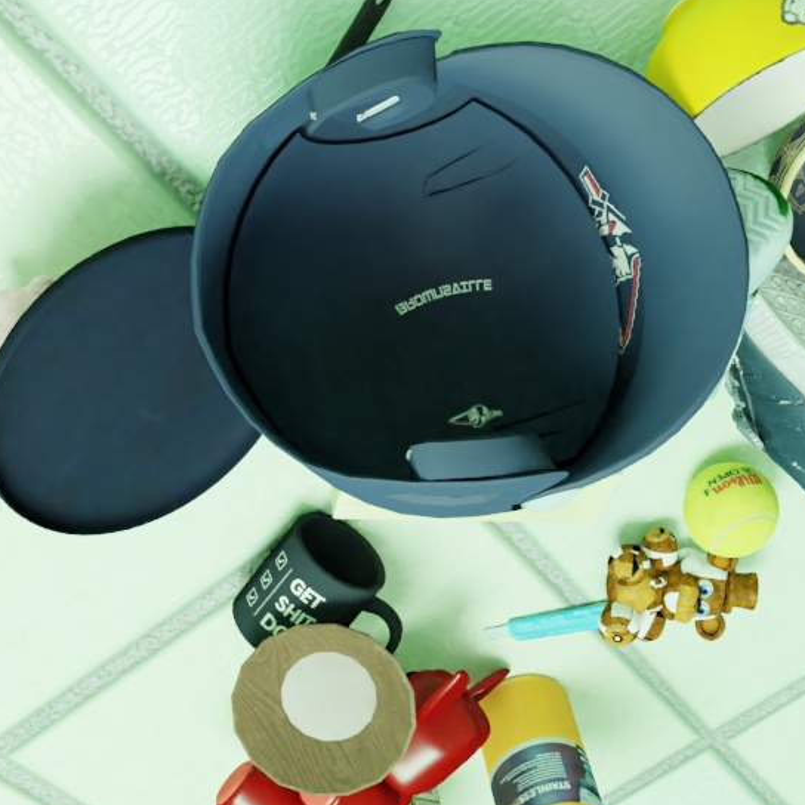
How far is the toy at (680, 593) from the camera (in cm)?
96.7
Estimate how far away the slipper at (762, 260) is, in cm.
79.6
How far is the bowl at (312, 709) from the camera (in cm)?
86.4
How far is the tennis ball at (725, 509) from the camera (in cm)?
93.0
